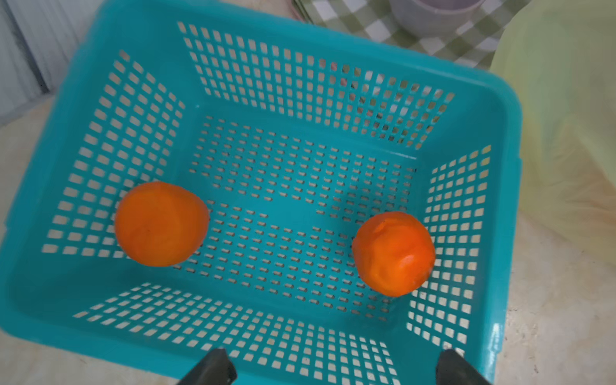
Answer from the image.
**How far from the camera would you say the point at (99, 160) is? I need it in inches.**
9.1

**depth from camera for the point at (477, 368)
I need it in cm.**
17.0

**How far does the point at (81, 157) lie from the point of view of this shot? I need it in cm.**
21.5

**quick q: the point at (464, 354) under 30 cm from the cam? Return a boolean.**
True

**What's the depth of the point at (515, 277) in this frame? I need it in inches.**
10.9

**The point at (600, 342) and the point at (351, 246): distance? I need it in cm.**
30.2

